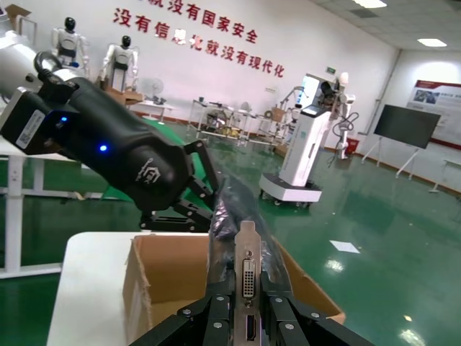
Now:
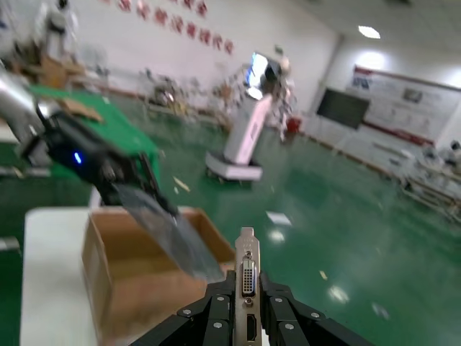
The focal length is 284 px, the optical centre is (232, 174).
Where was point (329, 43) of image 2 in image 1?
[386, 58]
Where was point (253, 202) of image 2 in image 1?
[313, 229]
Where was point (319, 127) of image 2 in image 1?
[378, 147]
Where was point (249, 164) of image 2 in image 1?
[307, 187]
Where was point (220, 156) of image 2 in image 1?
[275, 178]
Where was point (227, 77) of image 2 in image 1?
[279, 101]
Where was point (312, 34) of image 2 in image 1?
[366, 52]
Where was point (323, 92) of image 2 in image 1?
[381, 110]
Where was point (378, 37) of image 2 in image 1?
[444, 45]
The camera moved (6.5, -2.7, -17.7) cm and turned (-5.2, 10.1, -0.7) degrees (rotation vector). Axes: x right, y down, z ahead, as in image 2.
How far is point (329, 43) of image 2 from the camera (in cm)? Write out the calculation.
Same point in image 1: (386, 58)
Lens distortion: small
With the camera's turn undone = (386, 58) rotated by (5.2, -10.1, 0.7) degrees = (332, 39)
Parallax in y = 39 − 43 = -4 px, too small to triangulate
Estimated depth ≈ 822.8 cm
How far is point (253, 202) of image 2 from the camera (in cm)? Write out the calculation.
Same point in image 1: (313, 229)
Lens distortion: small
With the camera's turn undone = (313, 229) rotated by (5.2, -10.1, 0.7) degrees = (260, 202)
Parallax in x = 260 − 253 = 7 px, too small to triangulate
Estimated depth ≈ 333.5 cm
